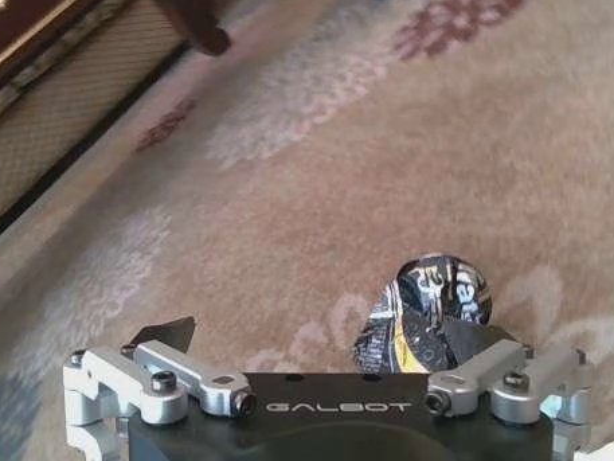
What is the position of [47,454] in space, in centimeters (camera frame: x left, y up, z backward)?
(27.3, -23.6, -55.3)

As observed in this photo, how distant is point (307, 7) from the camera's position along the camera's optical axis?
1.233 m

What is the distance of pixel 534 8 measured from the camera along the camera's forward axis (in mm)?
584

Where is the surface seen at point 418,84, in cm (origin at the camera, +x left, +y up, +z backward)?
(-13.4, 17.6, -62.7)

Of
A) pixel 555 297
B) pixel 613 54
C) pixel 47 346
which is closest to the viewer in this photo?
pixel 555 297

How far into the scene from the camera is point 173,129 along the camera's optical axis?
1.186m

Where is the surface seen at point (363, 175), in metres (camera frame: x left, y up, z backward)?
(-0.060, 0.059, -0.560)

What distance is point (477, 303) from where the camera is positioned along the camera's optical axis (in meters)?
0.311

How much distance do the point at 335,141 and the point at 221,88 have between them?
2.061ft

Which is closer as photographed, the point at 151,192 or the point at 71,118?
the point at 151,192

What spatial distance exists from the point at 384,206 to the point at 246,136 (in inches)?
16.72

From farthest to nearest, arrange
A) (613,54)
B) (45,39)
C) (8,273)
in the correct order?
(8,273) > (45,39) > (613,54)

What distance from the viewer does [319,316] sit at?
0.447 meters

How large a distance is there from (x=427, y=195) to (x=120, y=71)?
1507 mm

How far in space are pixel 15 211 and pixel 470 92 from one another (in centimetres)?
155.7

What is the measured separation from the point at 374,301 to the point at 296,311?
0.268 ft

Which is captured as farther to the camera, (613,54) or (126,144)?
(126,144)

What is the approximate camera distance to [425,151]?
1.717 feet

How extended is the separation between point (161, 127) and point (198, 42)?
1.079 feet

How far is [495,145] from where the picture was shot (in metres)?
0.463

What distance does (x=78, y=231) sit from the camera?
107.9 centimetres

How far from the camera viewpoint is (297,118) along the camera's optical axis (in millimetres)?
782
